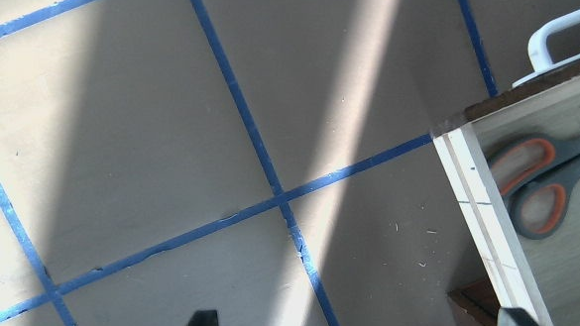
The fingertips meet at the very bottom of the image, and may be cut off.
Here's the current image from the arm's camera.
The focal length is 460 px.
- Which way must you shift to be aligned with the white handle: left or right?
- right
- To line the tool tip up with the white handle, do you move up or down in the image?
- up
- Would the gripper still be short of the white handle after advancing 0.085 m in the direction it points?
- yes
